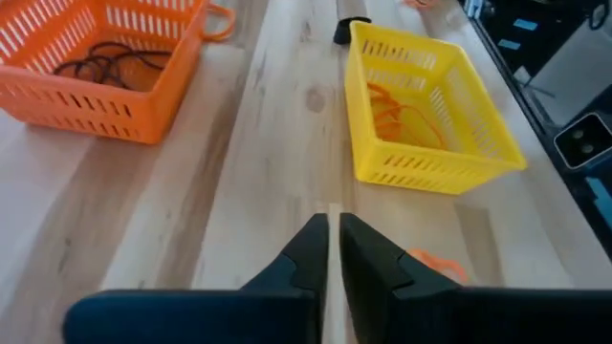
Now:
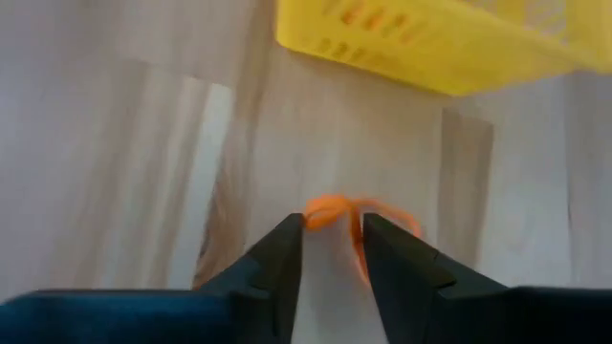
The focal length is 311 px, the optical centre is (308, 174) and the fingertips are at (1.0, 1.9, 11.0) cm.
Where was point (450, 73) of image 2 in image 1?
[449, 183]
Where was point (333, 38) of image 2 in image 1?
[383, 173]
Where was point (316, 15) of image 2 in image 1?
[373, 163]
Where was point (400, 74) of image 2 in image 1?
[422, 187]
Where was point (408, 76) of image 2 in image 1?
[428, 188]
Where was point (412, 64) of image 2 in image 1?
[427, 181]
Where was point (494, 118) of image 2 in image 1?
[487, 205]
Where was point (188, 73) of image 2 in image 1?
[317, 199]
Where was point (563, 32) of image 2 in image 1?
[496, 154]
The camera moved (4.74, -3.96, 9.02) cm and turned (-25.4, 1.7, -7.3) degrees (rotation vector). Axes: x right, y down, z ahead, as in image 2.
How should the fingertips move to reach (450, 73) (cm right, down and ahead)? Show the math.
Match in image 1: (449, 183)
Lens distortion: small, but the shift is too small to rely on once the turn is undone
Estimated depth ≈ 11.4 cm
Right of the camera = (x − centre x) × depth ÷ focal length = (450 − 308) × 11.4 ÷ 311 = 5.2 cm
Down from the camera = (y − centre y) × depth ÷ focal length = (73 − 174) × 11.4 ÷ 311 = -3.7 cm
From the fingertips = (right, down, depth) − fingertips = (5.2, -3.7, 11.4) − (1.0, 1.9, 11.0) = (4.2, -5.6, 0.4) cm
Between the fingers? no
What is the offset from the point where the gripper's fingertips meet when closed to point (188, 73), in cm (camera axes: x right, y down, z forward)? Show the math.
Match in image 1: (317, 199)
Lens distortion: small
With the camera's turn undone = (317, 199) rotated by (25.4, -1.7, 7.3) degrees = (314, 57)
Parallax in x = 314 − 188 = 126 px
Pixels from centre = 314 − 308 = 6 px
Depth = (focal length × move right − pixels from centre × move ahead) ÷ parallax = (311 × 4.74 − 6 × 9.02) ÷ 126 = (1474.14 − 54.12) ÷ 126 = 1420.02 ÷ 126 = 11.3 cm
Right of the camera = (x − centre x) × depth ÷ focal length = (188 − 308) × 11.3 ÷ 311 = -4.4 cm
Down from the camera = (y − centre y) × depth ÷ focal length = (73 − 174) × 11.3 ÷ 311 = -3.7 cm
From the fingertips = (right, down, depth) − fingertips = (-4.4, -3.7, 11.3) − (1.0, 1.9, 11.0) = (-5.4, -5.6, 0.3) cm
Between the fingers? no
